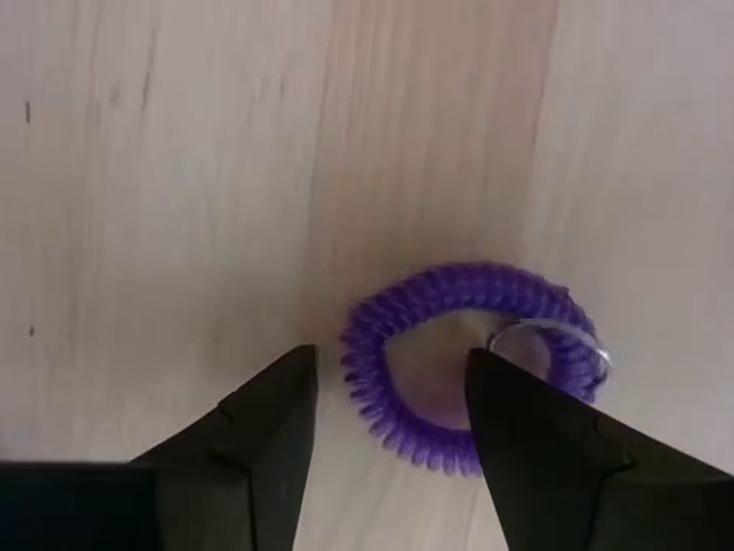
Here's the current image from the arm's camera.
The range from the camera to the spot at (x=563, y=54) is 4.1 in.
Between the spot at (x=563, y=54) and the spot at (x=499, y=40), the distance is 0.5 in.
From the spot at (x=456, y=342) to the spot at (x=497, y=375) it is 0.7 in.
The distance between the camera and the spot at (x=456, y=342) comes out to 4.3 in.
